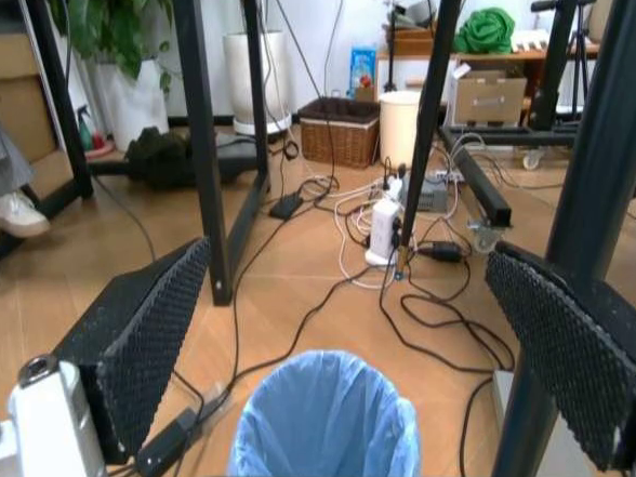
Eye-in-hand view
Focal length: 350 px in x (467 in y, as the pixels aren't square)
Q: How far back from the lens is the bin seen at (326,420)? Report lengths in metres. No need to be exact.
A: approx. 0.56 metres
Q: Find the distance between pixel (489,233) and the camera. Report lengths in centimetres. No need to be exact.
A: approx. 118 centimetres
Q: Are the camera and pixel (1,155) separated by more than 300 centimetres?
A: no
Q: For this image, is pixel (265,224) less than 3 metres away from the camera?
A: yes
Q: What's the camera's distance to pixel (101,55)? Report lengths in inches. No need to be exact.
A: approx. 82 inches
